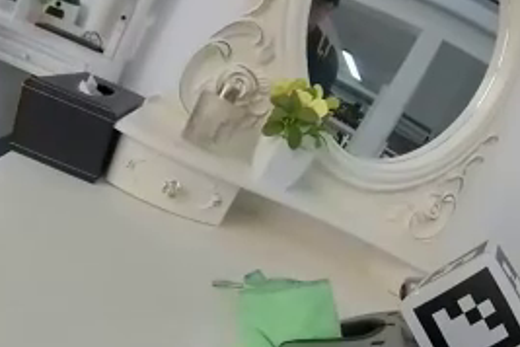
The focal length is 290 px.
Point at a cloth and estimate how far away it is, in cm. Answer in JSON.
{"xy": [285, 310], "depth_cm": 26.2}
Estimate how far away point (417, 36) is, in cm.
251.6
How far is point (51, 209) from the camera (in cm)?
27.3
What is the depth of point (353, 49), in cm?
284.6
